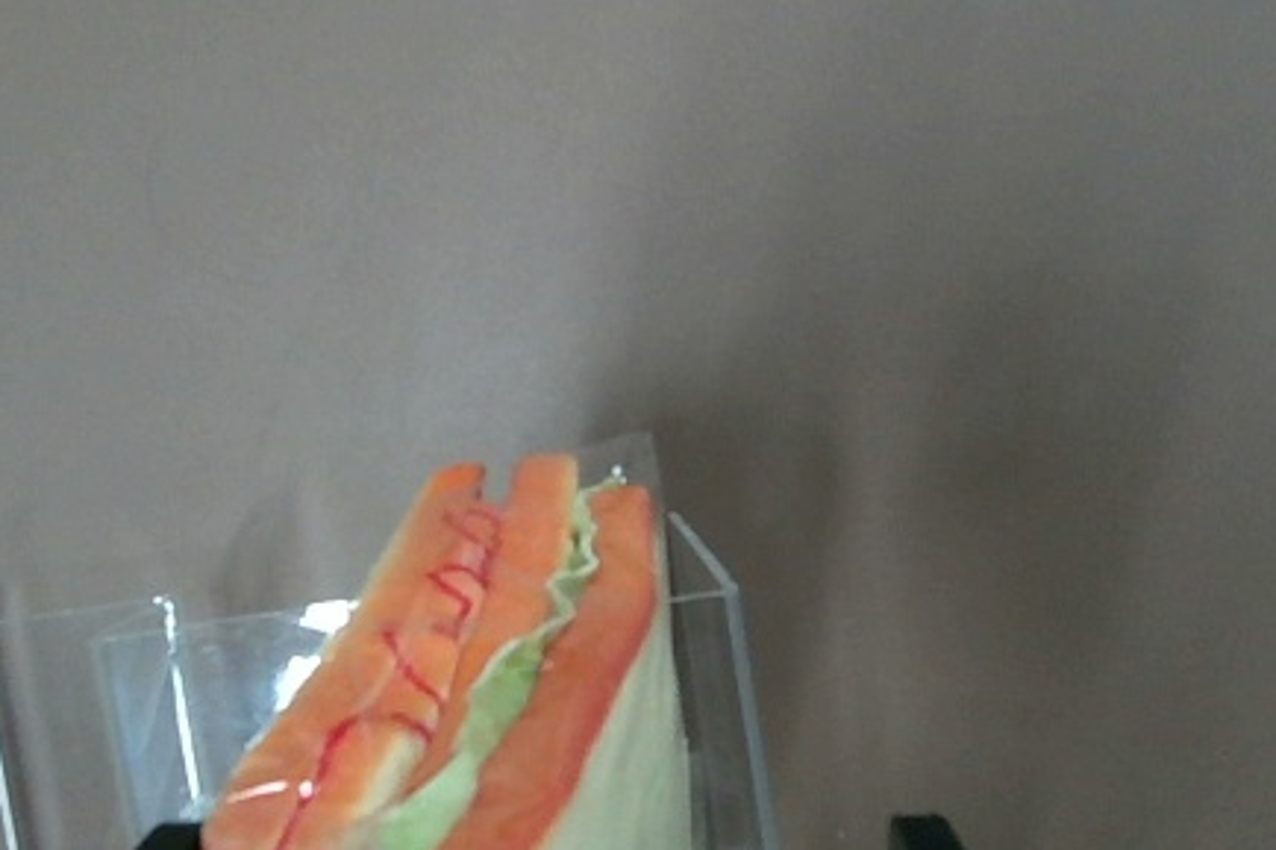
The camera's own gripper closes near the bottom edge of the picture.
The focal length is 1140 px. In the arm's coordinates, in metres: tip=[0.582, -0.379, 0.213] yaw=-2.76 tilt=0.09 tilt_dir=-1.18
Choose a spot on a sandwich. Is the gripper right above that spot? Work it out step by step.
Sandwich: pixel (466, 825)
Going straight down, the gripper lands at: (567, 829)
Error right in the picture ≈ -0.011 m
Error up in the picture ≈ 0.009 m
Picture right, in the arm's axes = (cos(yaw), sin(yaw)) = (cos(-2.76), sin(-2.76)) = (-0.928, -0.372)
Picture up, in the arm's axes = (-sin(yaw), cos(yaw)) = (0.372, -0.928)
Move = error right × picture right + error up × picture up = -0.011 × (-0.928, -0.372) + 0.009 × (0.372, -0.928) = (0.014, -0.004) m
Goal = tip + move = (0.582, -0.379) + (0.014, -0.004) = (0.596, -0.383) m
Distance to move = √(0.014² + (-0.004)²) = 0.015 m
Lined up (within 0.02 m)? 0.015 < 0.02, so yes
